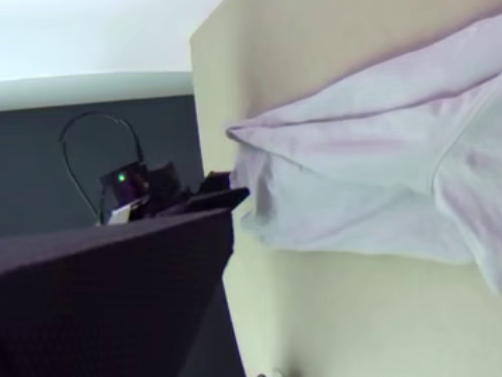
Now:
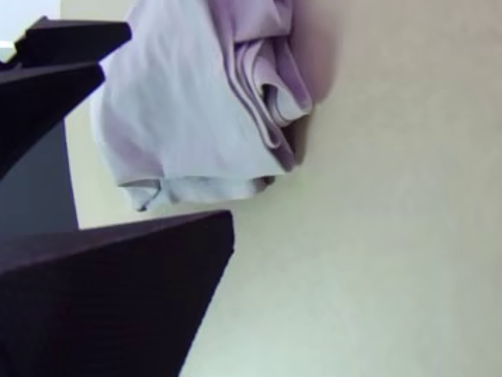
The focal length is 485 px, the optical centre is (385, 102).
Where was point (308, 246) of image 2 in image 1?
[475, 328]
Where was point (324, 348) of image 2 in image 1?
out of view
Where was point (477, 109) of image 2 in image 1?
out of view
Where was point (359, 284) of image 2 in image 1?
out of view
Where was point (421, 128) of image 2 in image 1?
out of view
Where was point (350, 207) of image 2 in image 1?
out of view
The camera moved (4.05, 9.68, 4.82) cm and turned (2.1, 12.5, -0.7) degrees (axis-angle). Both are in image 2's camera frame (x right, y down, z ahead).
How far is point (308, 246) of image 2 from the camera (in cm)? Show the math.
In image 1: (475, 328)
Lens distortion: too large to triangulate
Depth by eye ~ 29.2 cm
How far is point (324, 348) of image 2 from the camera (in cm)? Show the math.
In image 1: out of view, so can't triangulate
Depth by eye ~ 29.2 cm
